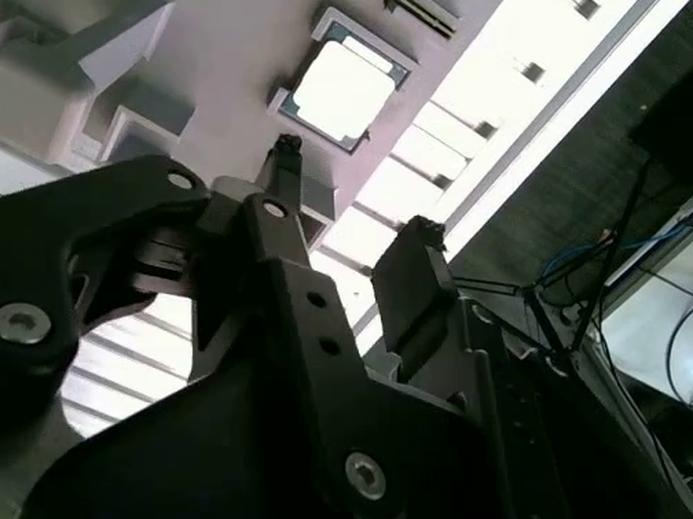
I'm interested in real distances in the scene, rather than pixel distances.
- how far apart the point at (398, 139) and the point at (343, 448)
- 269 mm
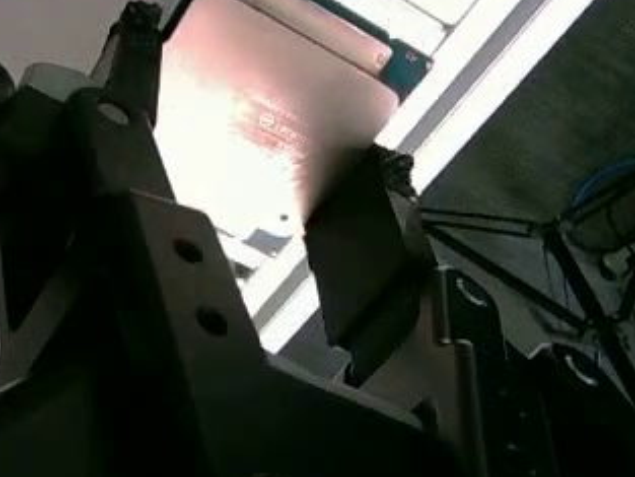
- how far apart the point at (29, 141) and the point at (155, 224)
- 27 mm
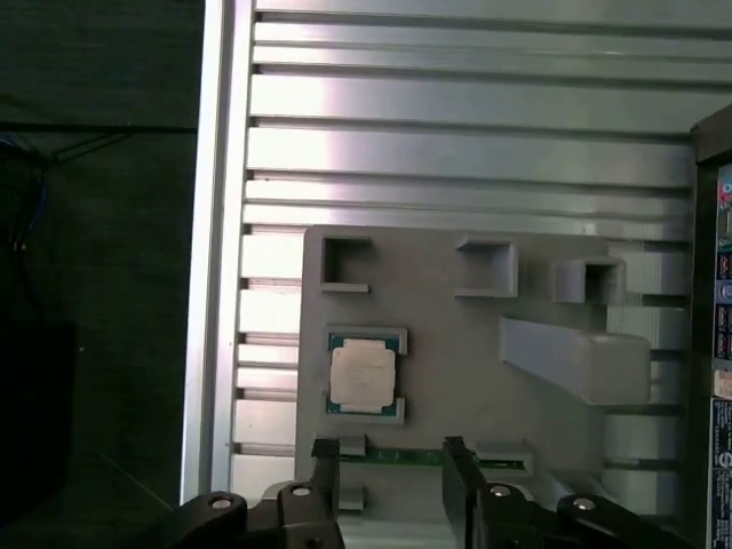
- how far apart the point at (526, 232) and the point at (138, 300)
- 1108 mm
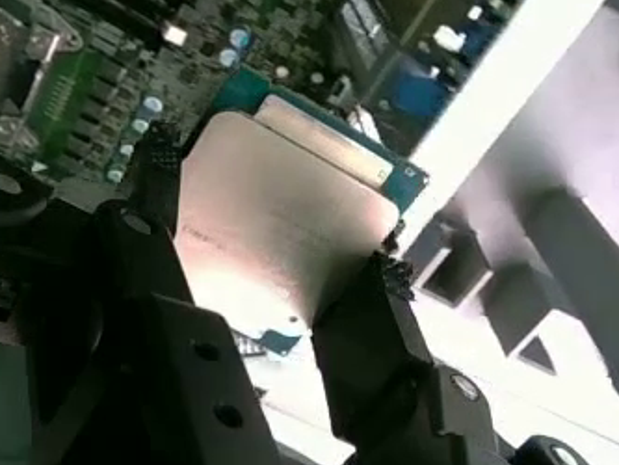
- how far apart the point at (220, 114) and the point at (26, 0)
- 221 mm
